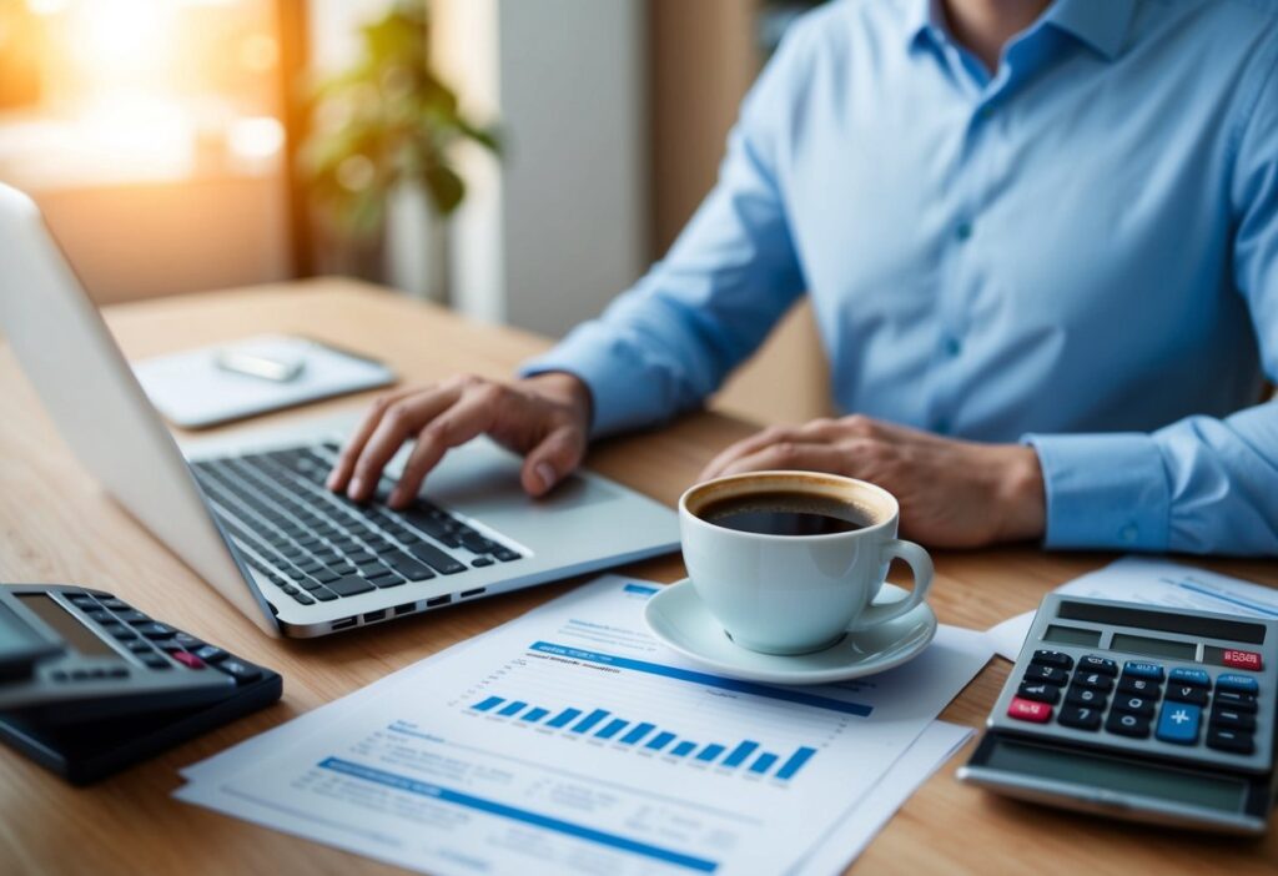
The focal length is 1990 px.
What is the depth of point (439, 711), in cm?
95.2
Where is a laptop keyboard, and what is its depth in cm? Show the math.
Pixel: (332, 528)
Edges: (200, 484), (519, 558)
Size in pixels = √((519 - 200)² + (558 - 484)²) = 327 px
Physical size ≈ 18.7 cm
Distance = focal length × physical size / size in pixels = 1990 × 18.7 / 327 = 113.8 cm
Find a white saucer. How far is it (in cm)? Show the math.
Pixel: (773, 668)
Edges: (652, 633), (922, 648)
Size in pixels = √((922 - 652)² + (648 - 633)²) = 270 px
Physical size ≈ 13.4 cm
Distance = focal length × physical size / size in pixels = 1990 × 13.4 / 270 = 98.8 cm
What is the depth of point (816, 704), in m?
0.953
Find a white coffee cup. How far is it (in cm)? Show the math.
Pixel: (796, 565)
Edges: (684, 555), (929, 570)
Size in pixels = √((929 - 684)² + (570 - 555)²) = 245 px
Physical size ≈ 11.8 cm
Distance = focal length × physical size / size in pixels = 1990 × 11.8 / 245 = 95.8 cm
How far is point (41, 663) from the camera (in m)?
0.841
